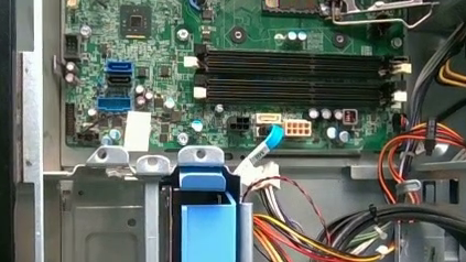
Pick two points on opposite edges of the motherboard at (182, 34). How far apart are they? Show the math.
True span ~ 24.1 cm
Edges: (63, 34), (403, 34)
Apparent span = 403 - 63 = 340 px
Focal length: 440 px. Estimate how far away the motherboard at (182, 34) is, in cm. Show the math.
Distance from the camera = focal length * true span / apparent span = 440 * 24.1 / 340 = 31.2 cm
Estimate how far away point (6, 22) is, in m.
0.138
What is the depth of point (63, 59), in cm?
28.9
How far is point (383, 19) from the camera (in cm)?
30.5
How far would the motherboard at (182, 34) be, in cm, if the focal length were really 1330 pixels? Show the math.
Distance from the camera = focal length * true span / apparent span = 1330 * 24.1 / 340 = 94.3 cm
